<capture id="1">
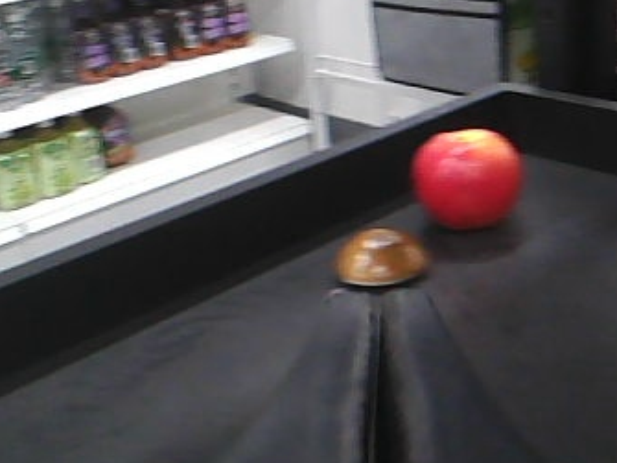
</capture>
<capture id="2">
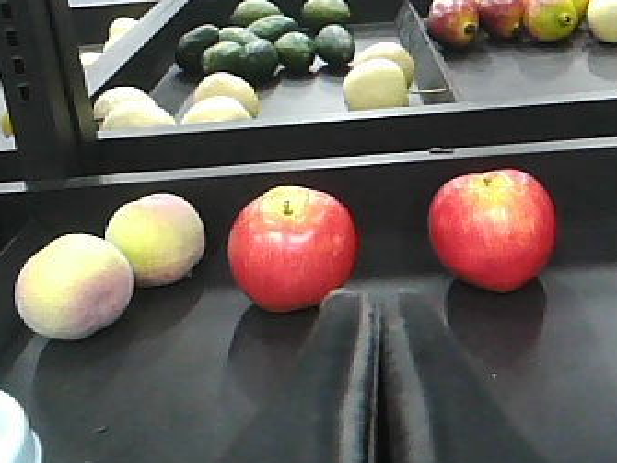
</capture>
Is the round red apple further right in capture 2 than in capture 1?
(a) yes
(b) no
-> b
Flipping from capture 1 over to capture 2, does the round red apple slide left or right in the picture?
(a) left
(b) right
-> a
